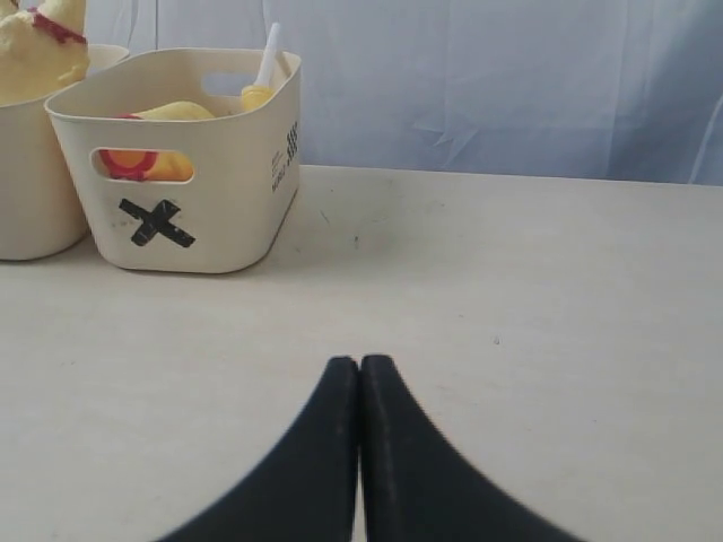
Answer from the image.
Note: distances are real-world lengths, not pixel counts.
Straight-line distance, the spot at pixel <212, 387> to the spot at pixel <449, 151>: 534 mm.
The vector from the spot at pixel <423, 47> to the spot at pixel <331, 58> has a length of 124 mm.
From the camera's viewpoint, the closer of the spot at pixel <59, 483> and the spot at pixel <423, 47> is the spot at pixel <59, 483>.
The camera is separated from the spot at pixel <449, 151> by 797 mm.
The distance from the spot at pixel <717, 112> to the spot at pixel <246, 76> is 590 mm.
